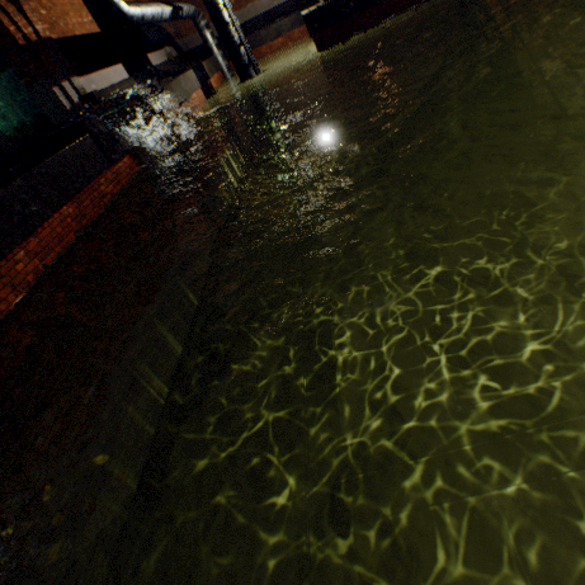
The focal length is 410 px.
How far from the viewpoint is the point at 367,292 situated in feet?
30.3

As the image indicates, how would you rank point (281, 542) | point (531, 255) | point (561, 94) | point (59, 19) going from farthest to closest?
point (59, 19), point (561, 94), point (531, 255), point (281, 542)

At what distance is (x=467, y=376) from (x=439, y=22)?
12214 millimetres

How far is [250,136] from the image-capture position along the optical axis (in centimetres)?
2113

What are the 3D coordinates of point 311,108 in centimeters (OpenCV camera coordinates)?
(116, -1081, 2315)

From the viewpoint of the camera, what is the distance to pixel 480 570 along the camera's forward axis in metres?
4.70

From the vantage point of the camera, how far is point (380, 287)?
915 centimetres

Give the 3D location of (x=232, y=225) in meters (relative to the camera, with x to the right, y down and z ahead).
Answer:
(-1.95, -2.27, 13.55)

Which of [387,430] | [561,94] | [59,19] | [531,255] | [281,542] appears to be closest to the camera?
[281,542]

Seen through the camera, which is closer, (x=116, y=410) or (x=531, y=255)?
(x=116, y=410)

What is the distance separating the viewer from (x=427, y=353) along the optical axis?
7288 mm

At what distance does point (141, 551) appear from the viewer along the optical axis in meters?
5.86

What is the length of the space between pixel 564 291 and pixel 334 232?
658cm

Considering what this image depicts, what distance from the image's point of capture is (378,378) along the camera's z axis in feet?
24.1

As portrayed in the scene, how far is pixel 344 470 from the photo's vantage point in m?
6.16

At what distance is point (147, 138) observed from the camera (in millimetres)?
10835

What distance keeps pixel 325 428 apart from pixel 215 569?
7.94 feet

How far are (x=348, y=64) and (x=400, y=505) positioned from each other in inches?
530

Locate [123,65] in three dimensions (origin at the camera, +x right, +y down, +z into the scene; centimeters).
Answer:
(-643, -874, 1548)

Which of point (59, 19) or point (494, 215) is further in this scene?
point (59, 19)

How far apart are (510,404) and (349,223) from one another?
7.52 m

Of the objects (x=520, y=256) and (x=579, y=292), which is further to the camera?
(x=520, y=256)

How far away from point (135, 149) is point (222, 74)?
12.8 meters
